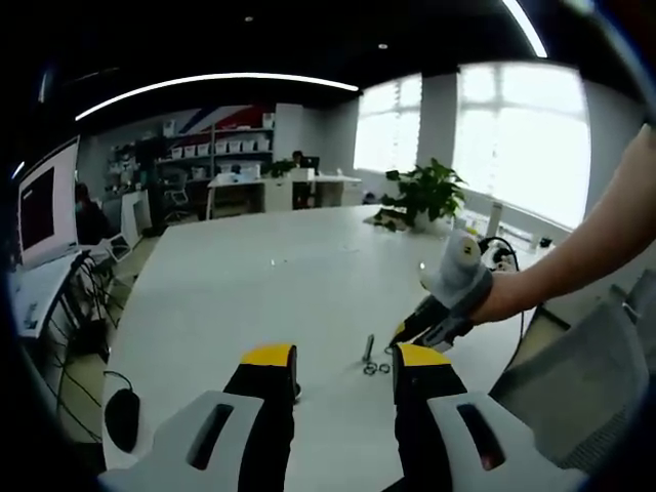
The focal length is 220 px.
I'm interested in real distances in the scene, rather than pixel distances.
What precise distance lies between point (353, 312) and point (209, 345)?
0.298m

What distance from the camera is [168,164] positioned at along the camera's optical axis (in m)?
3.687

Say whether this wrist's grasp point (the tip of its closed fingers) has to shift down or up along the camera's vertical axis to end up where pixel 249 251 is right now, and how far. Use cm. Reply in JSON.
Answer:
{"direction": "up", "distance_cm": 4.6}

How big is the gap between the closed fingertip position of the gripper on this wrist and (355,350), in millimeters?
257

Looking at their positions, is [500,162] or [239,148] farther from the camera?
[239,148]

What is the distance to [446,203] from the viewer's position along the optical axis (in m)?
0.925

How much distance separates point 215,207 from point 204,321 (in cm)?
450.3

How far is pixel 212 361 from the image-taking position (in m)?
0.280

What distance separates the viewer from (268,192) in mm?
2853

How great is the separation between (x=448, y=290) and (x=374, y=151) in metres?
4.176

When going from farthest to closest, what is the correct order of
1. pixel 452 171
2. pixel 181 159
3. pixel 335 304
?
pixel 181 159, pixel 452 171, pixel 335 304

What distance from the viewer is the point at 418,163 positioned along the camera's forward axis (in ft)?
9.513

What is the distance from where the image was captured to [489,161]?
2.001m

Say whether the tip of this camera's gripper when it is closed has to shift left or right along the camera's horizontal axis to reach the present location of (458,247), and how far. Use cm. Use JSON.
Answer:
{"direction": "right", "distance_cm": 11.4}

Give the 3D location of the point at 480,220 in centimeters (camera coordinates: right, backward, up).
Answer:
(103.0, -138.5, 22.0)

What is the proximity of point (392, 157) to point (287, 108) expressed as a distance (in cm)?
340.0

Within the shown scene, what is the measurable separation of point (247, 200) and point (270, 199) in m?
1.851

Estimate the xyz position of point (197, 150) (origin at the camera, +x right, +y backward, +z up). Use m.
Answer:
(-3.517, -3.961, 2.418)

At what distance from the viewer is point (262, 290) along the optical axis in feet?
1.595

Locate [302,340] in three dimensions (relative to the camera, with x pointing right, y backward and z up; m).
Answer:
(-0.071, -0.359, -0.161)

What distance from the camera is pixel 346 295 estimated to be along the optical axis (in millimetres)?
500

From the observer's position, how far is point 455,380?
68 millimetres

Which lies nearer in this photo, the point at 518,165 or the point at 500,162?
the point at 518,165

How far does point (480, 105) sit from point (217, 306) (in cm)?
316.8

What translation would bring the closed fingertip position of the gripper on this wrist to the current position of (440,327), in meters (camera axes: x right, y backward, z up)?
(0.121, -0.109, -0.043)

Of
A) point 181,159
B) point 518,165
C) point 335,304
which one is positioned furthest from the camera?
point 181,159

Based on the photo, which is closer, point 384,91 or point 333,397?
point 333,397
